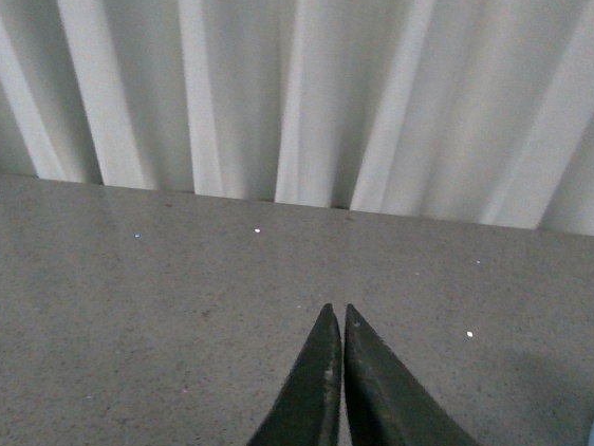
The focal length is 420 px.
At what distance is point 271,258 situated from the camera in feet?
1.815

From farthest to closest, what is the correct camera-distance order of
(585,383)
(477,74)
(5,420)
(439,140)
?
(439,140) > (477,74) > (585,383) > (5,420)

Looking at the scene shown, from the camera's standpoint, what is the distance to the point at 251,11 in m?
0.522

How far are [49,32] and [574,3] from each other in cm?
65.4

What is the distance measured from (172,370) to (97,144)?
41.0cm

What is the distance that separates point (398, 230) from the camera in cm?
61.9

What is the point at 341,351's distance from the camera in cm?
8.5

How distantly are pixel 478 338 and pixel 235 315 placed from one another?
264mm

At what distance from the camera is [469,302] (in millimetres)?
494

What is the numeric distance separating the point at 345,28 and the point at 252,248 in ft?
0.982

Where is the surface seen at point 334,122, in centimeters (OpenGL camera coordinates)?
(5.1, 13.7, -57.6)

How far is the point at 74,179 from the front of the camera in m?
0.708

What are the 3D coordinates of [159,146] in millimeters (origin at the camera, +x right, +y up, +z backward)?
(-215, 119, -658)

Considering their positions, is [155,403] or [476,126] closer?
[155,403]

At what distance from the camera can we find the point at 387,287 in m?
0.511

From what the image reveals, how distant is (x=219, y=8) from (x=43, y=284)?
391mm

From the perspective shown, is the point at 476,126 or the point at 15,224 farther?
the point at 15,224

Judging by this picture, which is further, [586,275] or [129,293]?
[586,275]

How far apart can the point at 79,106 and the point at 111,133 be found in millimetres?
79

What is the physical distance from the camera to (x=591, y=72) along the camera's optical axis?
48.9 cm

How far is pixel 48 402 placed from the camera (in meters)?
0.368

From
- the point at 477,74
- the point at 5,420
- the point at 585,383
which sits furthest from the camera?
the point at 477,74

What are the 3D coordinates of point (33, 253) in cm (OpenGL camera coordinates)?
(-34.8, -4.0, -55.0)
